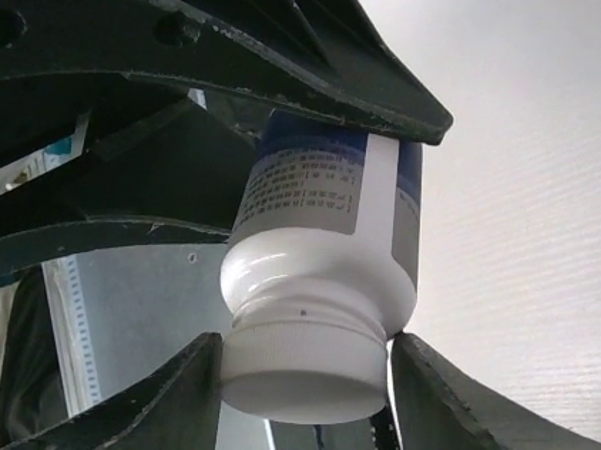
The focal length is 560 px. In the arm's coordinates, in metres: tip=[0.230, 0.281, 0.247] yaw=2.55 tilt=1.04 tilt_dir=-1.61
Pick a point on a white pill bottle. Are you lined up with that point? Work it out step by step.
White pill bottle: pixel (321, 262)
Going straight down, the gripper lands at: (581, 287)
Offset right in the image ≈ 0.019 m (measured parallel to the ground, though from here the point appears left of the landing spot)
Offset up in the image ≈ 0.022 m
Image right, in the arm's axes = (cos(yaw), sin(yaw)) = (cos(2.55), sin(2.55)) = (-0.830, 0.558)
Image up, in the arm's axes = (-sin(yaw), cos(yaw)) = (-0.558, -0.830)
Move = offset right · image right + offset up · image up = 0.019 · (-0.830, 0.558) + 0.022 · (-0.558, -0.830) = (-0.028, -0.008) m
Target = tip + move = (0.230, 0.281) + (-0.028, -0.008) = (0.202, 0.273) m
Length of the move = √((-0.028)² + (-0.008)²) = 0.029 m
Lined up (within 0.02 m)? 0.029 ≥ 0.02, so no
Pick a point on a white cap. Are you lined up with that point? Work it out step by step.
White cap: pixel (288, 372)
Going straight down, the gripper lands at: (581, 287)
Offset right in the image ≈ 0.022 m (measured parallel to the ground, though from here the point appears left of the landing spot)
Offset up in the image ≈ 0.000 m
Image right, in the arm's axes = (cos(yaw), sin(yaw)) = (cos(2.55), sin(2.55)) = (-0.830, 0.558)
Image up, in the arm's axes = (-sin(yaw), cos(yaw)) = (-0.558, -0.830)
Move = offset right · image right + offset up · image up = 0.022 · (-0.830, 0.558) + 0.000 · (-0.558, -0.830) = (-0.018, 0.012) m
Target = tip + move = (0.230, 0.281) + (-0.018, 0.012) = (0.212, 0.293) m
Length of the move = √((-0.018)² + 0.012²) = 0.022 m
Lined up (within 0.02 m)? 0.022 ≥ 0.02, so no
